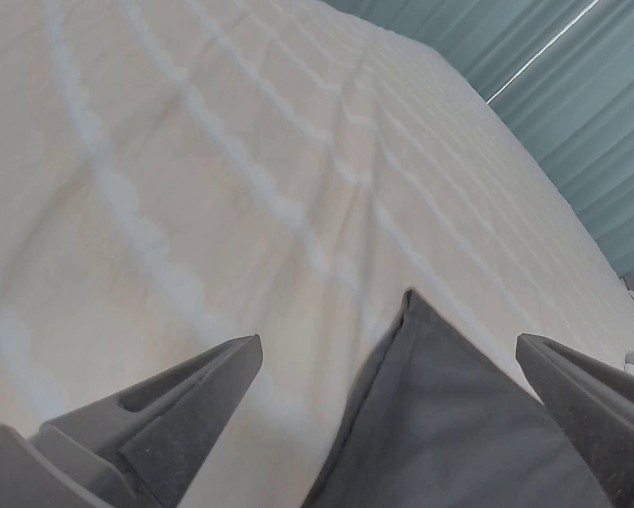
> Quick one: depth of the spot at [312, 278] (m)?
0.17 m.
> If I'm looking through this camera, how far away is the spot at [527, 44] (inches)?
I'd say 34 in.
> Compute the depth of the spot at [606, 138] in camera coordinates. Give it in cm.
The depth is 80 cm.
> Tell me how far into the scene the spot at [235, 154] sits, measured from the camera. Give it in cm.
Maybe 18 cm.
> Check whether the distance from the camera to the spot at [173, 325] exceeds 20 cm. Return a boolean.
False
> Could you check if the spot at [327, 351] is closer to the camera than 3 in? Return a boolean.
False
